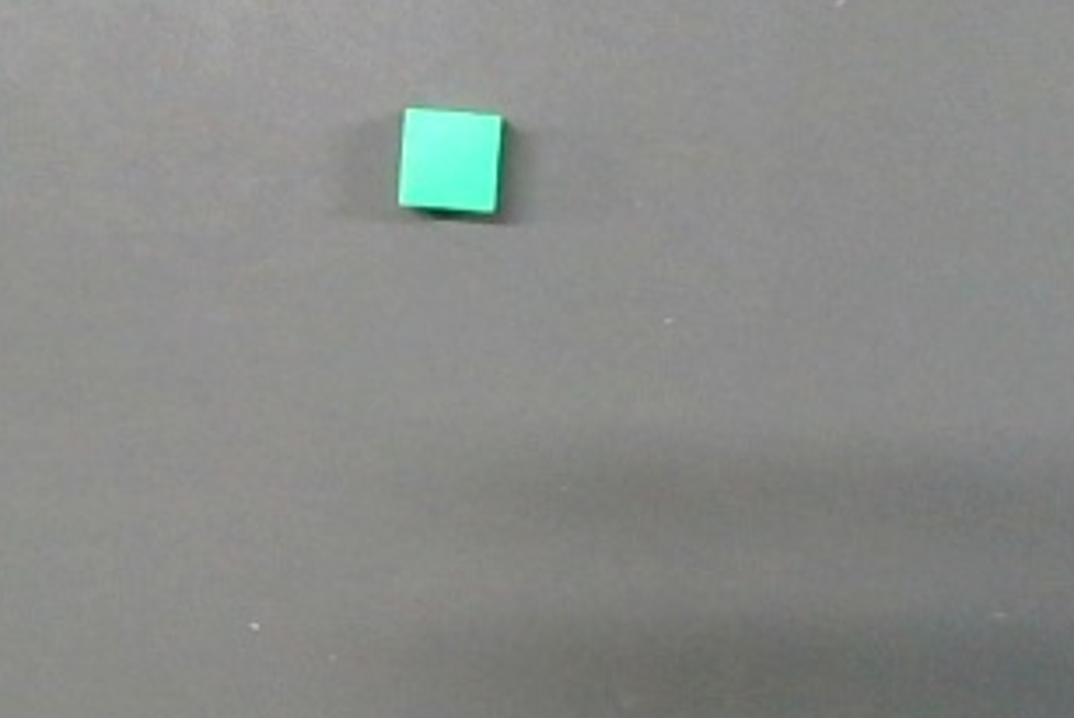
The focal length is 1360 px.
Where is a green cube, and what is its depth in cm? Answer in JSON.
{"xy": [449, 166], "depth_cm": 49.8}
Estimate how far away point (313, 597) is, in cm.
56.2
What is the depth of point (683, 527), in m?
0.553
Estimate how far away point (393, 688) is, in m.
0.568
